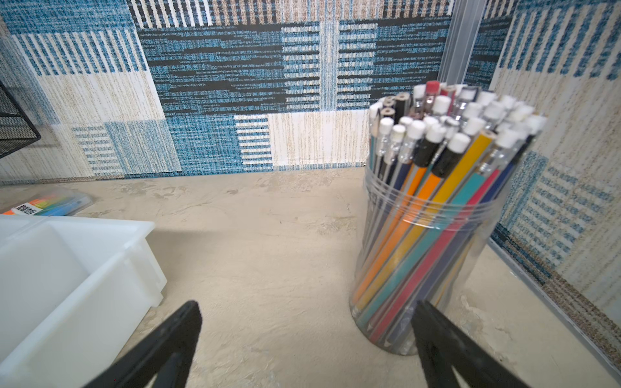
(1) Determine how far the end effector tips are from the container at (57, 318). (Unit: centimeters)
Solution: 16.7 cm
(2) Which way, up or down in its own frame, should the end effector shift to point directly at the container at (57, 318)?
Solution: down
